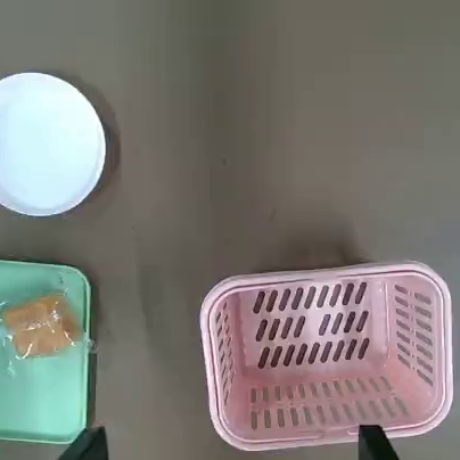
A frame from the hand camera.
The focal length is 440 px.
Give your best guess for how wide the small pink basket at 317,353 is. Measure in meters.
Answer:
The small pink basket at 317,353 has a width of 0.275 meters.
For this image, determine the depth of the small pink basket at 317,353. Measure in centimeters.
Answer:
The camera sees the small pink basket at 317,353 at a depth of 64.4 centimeters.
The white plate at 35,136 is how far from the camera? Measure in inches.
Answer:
In this image, the depth of the white plate at 35,136 is roughly 23.3 inches.
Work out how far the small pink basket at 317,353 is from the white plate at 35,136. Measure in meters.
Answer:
The actual distance between the small pink basket at 317,353 and the white plate at 35,136 is close to 0.493 meters.
